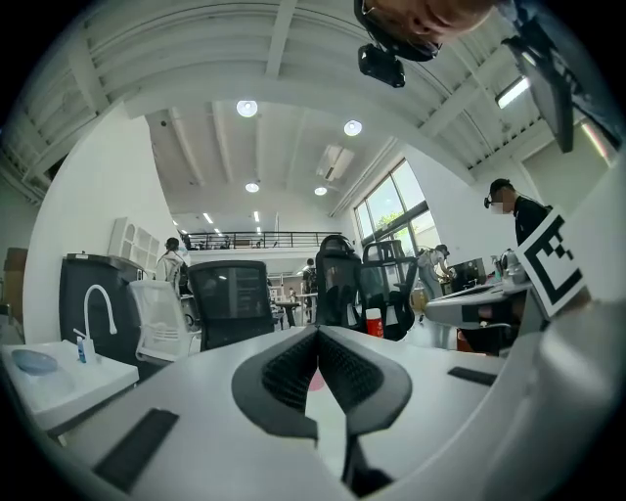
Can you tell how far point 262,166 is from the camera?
4.95 m
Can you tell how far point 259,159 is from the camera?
4.58 m
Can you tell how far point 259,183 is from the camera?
5.71 m
